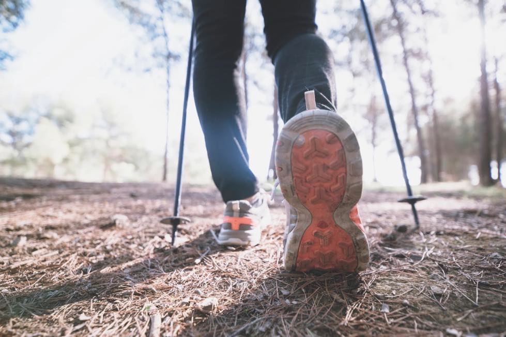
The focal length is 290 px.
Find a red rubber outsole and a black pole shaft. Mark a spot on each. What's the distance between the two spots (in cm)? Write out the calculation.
Red rubber outsole: at (322, 202), depth ≈ 35.8 cm
Black pole shaft: at (183, 129), depth ≈ 61.9 cm
Difference in the image plane ≈ 26.8 cm
Depth difference = 61.9 - 35.8 = 26.1 cm
Distance = √(difference in the image plane² + depth difference²) = √(26.8² + 26.1²) = 37.4 cm
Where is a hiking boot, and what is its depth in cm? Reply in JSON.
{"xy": [322, 194], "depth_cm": 35.7}
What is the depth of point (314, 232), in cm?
36.2
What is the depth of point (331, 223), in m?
0.361
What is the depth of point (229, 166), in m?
0.496
